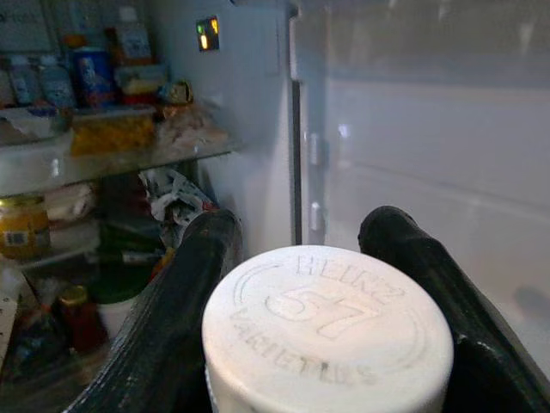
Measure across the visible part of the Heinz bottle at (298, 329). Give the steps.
Real size ≈ 4.0 cm
Edges: (203, 329), (448, 329)
Size in the image = 448 - 203 = 245 px
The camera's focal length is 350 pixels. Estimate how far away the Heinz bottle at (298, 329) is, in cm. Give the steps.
Depth = focal length × real size / size in the image = 350 × 4.0 / 245 = 5.7 cm
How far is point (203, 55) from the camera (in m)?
0.551
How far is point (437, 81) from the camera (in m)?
0.261
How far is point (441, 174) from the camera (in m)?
0.278
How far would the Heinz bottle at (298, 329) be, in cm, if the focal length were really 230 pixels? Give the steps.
Depth = focal length × real size / size in the image = 230 × 4.0 / 245 = 3.8 cm
